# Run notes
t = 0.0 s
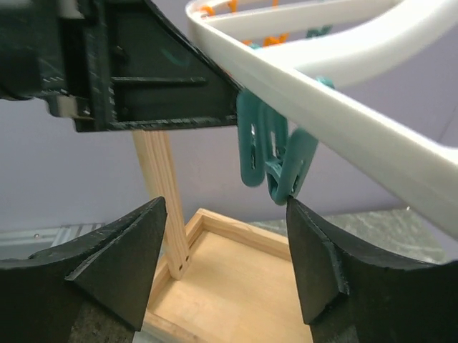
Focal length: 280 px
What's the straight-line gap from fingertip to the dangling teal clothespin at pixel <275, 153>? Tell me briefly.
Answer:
Close to 3.8 cm.
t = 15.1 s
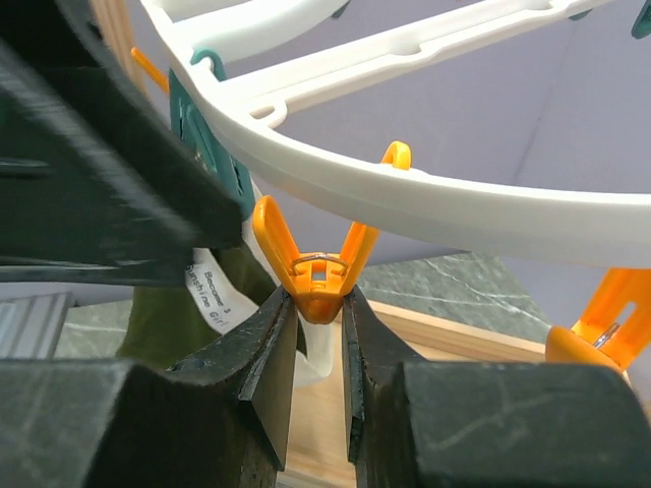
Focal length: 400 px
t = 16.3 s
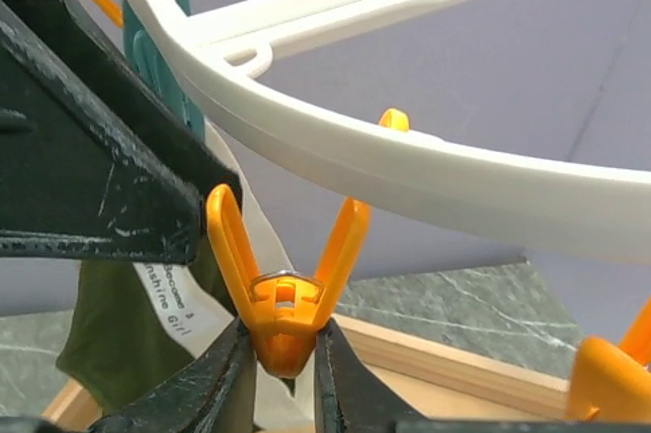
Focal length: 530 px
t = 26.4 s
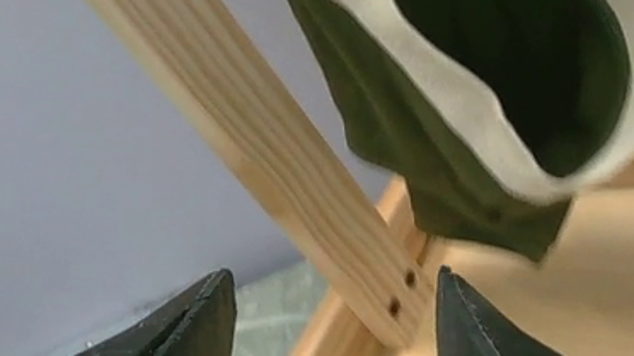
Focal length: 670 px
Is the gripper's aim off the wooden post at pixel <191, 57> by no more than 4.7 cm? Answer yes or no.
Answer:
no
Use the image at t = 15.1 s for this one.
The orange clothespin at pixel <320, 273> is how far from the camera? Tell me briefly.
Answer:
Around 12.7 cm.
